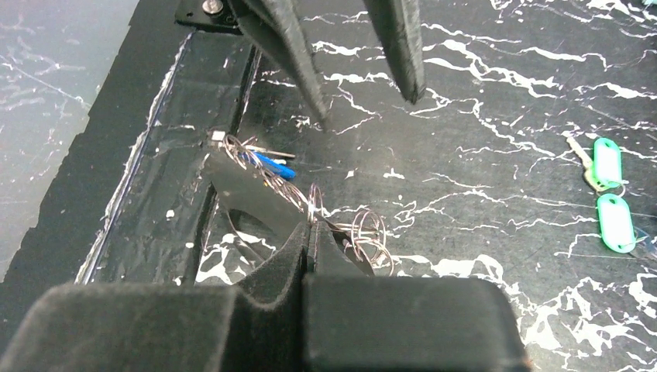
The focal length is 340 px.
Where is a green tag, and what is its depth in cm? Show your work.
Pixel: (617, 229)
Edge pixels: (609, 194), (621, 253)
Span in pixels = √((621 - 609)² + (253 - 194)²) = 60 px
Real span ≈ 4.9 cm
Distance = focal length × real span / span in pixels = 340 × 4.9 / 60 = 27.8 cm
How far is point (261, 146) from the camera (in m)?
0.275
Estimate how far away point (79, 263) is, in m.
0.230
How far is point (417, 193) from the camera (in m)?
0.264
